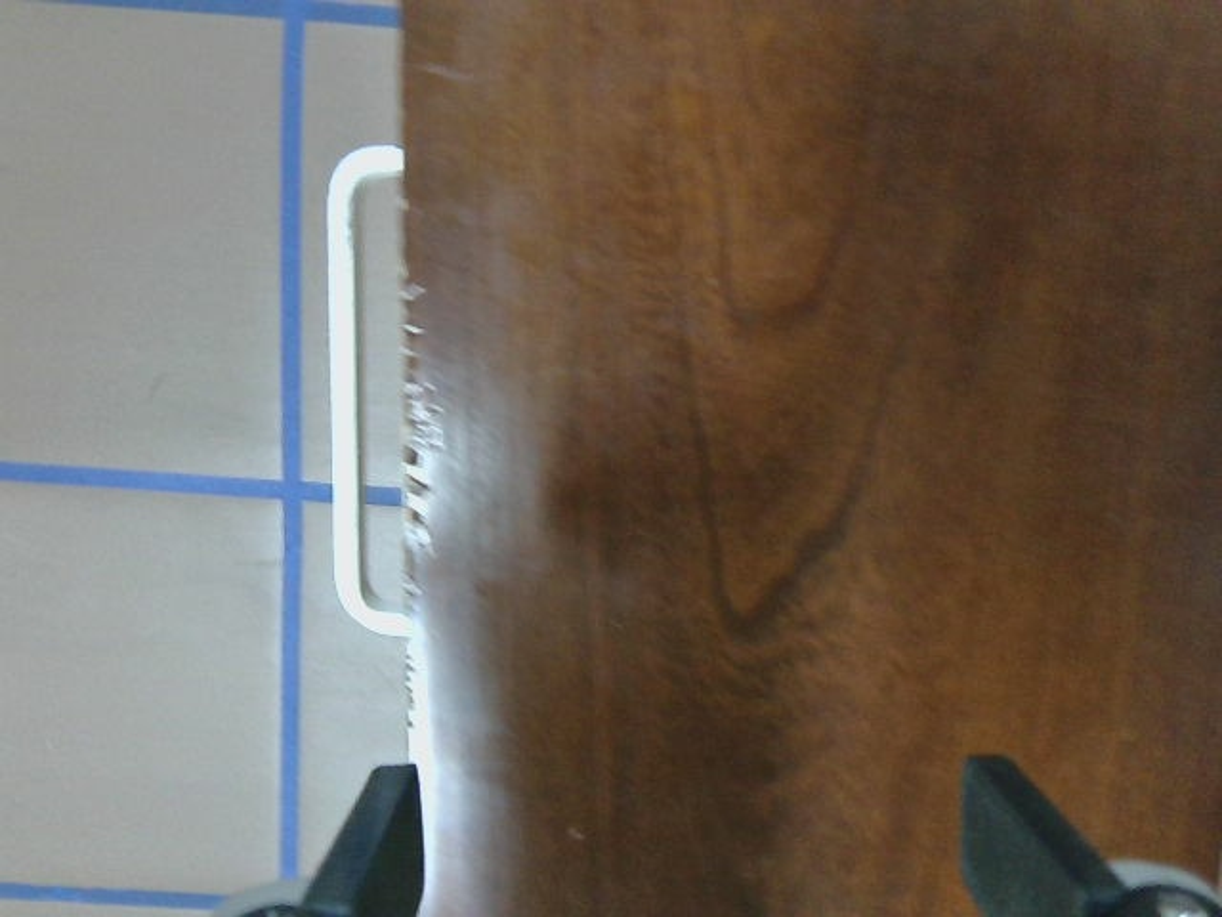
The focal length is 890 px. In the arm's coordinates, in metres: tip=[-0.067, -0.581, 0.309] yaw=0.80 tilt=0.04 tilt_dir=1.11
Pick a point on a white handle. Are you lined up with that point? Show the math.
White handle: at (354, 591)
Spot straight below the gripper: (648, 619)
Gap right in the image ≈ -0.147 m
Gap up in the image ≈ -0.041 m, ignoring height (the point only appears above the landing spot because of the viewpoint)
Image right, in the arm's axes = (cos(yaw), sin(yaw)) = (cos(0.80), sin(0.80)) = (0.697, 0.717)
Image up, in the arm's axes = (-sin(yaw), cos(yaw)) = (-0.717, 0.697)
Move = gap right · image right + gap up · image up = -0.147 · (0.697, 0.717) + (-0.041) · (-0.717, 0.697) = (-0.073, -0.134) m
Goal = tip + move = (-0.067, -0.581) + (-0.073, -0.134) = (-0.140, -0.715) m
Length of the move = √((-0.073)² + (-0.134)²) = 0.153 m
Lined up (within 0.02 m)? 0.153 ≥ 0.02, so no
